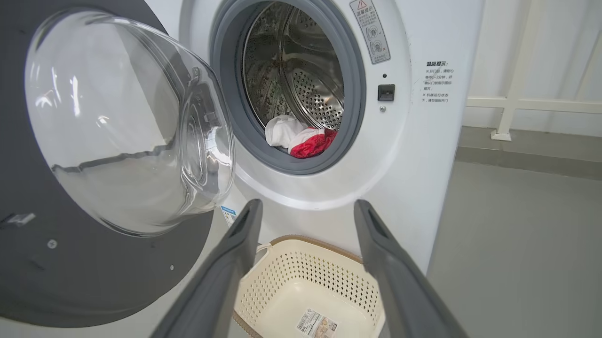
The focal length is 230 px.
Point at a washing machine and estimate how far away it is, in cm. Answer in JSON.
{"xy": [141, 108], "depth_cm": 27.2}
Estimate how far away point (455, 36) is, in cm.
23.7
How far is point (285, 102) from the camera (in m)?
0.816
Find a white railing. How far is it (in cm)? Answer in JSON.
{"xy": [513, 102], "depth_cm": 92.7}
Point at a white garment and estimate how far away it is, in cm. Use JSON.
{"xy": [283, 127], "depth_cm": 56.2}
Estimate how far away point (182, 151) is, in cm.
31.2
